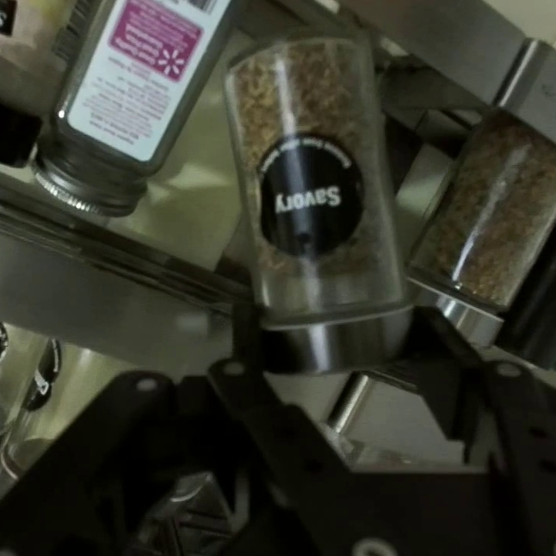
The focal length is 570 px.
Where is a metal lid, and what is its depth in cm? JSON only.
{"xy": [327, 351], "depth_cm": 14.3}
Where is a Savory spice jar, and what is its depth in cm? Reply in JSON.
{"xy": [310, 193], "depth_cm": 14.5}
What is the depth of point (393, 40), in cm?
17.0
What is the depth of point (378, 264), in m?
0.147
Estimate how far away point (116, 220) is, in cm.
24.7
